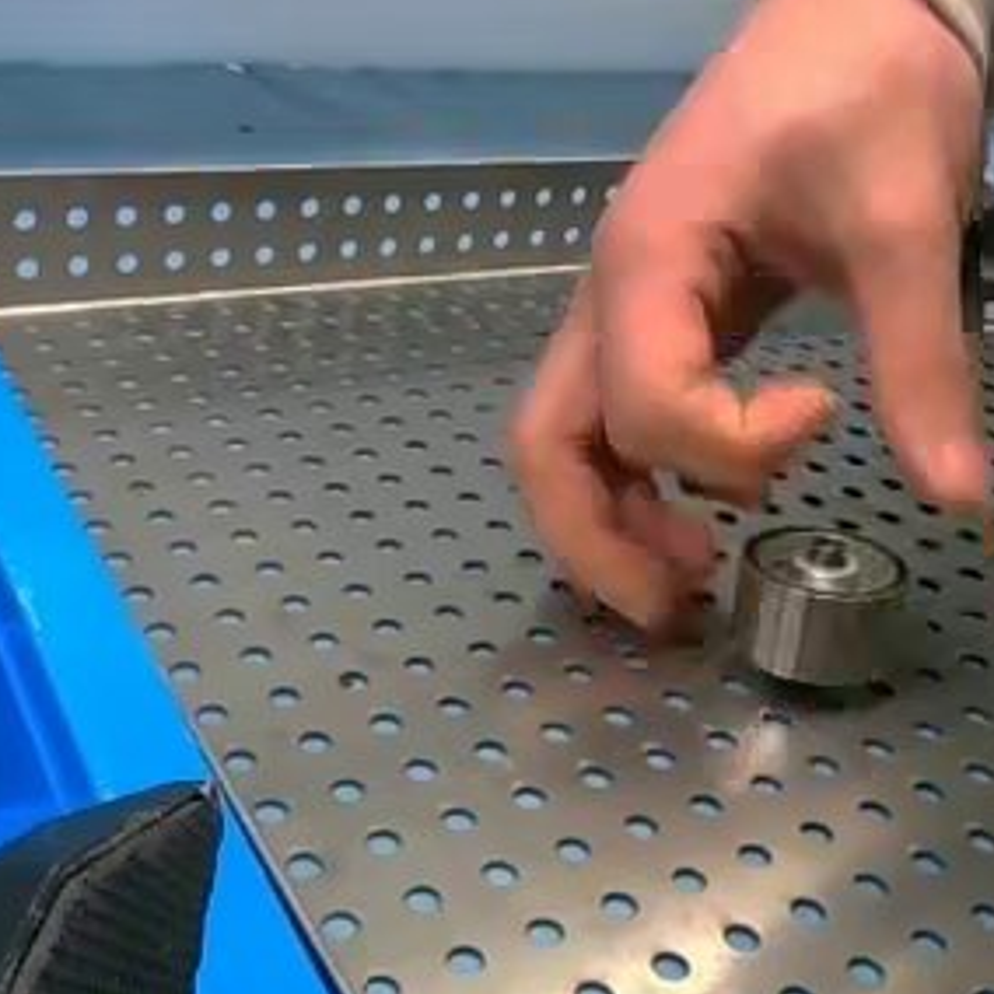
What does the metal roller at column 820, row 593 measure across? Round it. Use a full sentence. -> The metal roller at column 820, row 593 is roughly 0.04 metres across.
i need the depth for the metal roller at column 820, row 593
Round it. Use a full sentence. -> The metal roller at column 820, row 593 has a depth from the camera of 0.32 metres.
